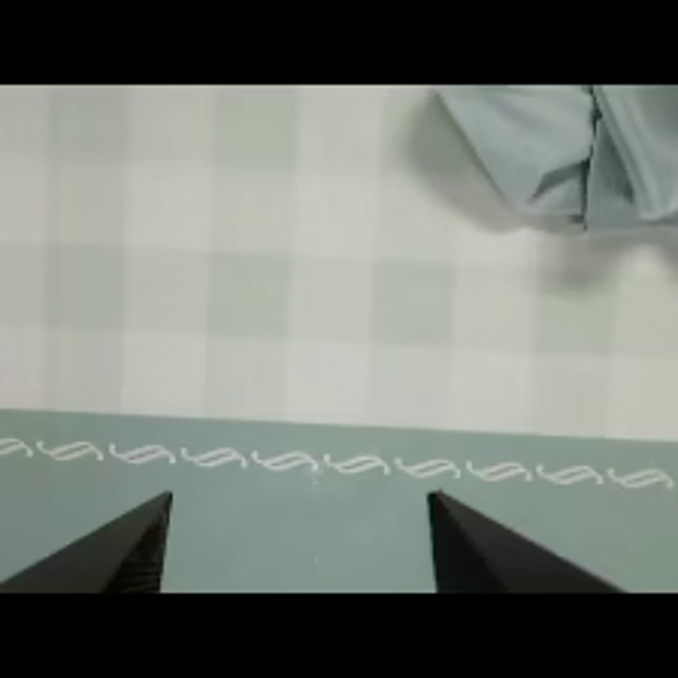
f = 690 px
> Where along the depth axis is the spot at (x=65, y=458), counting from the camera, in millimetres? Answer in JSON.
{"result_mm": 337}
> Where along the depth axis is the spot at (x=213, y=528), counting from the camera, in millimetres? Answer in JSON.
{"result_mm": 340}
> Where along the depth axis is the spot at (x=177, y=183), counting from the camera, in millimetres? Answer in JSON.
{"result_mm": 332}
> Where along the depth axis is the spot at (x=600, y=286), counting from the camera, in millimetres? Answer in JSON.
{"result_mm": 338}
> Where along the depth axis is the spot at (x=228, y=283), counting from the camera, in millimetres? Answer in JSON.
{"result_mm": 334}
> Where along the depth axis is the spot at (x=404, y=497), counting from the camera, in millimetres? Answer in JSON.
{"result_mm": 340}
> Can you tell how far the spot at (x=49, y=482) is from the camera, in millimetres? Answer in JSON.
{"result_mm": 337}
